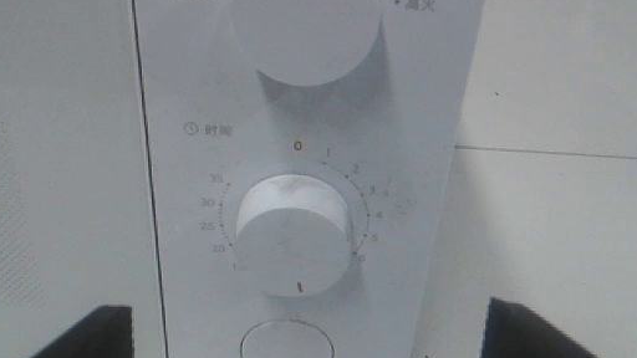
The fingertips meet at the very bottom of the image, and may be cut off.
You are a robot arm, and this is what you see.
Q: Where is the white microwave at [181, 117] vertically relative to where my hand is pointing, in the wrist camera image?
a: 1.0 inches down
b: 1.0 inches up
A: b: 1.0 inches up
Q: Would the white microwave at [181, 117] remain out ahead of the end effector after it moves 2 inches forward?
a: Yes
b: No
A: a: Yes
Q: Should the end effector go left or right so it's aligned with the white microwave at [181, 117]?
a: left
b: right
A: a: left
